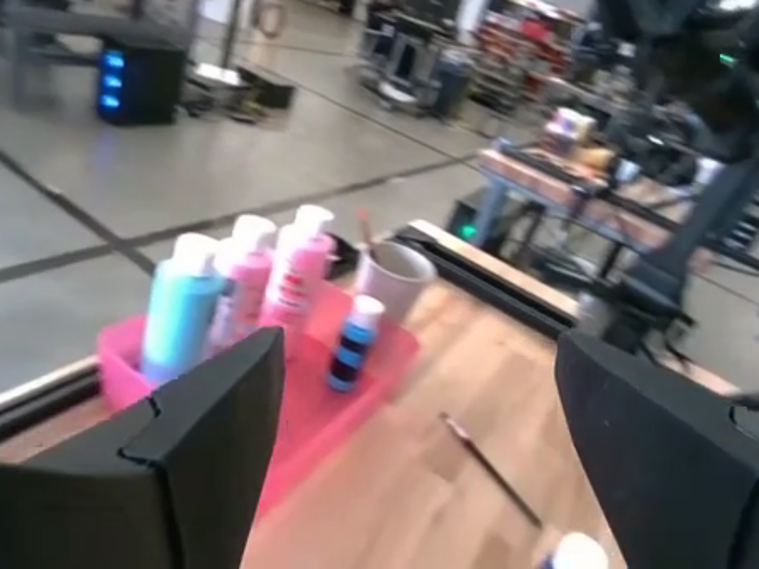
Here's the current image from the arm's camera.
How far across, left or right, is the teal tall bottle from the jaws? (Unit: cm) left by 15.1 centimetres
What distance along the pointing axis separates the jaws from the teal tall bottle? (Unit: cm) 26.8 centimetres
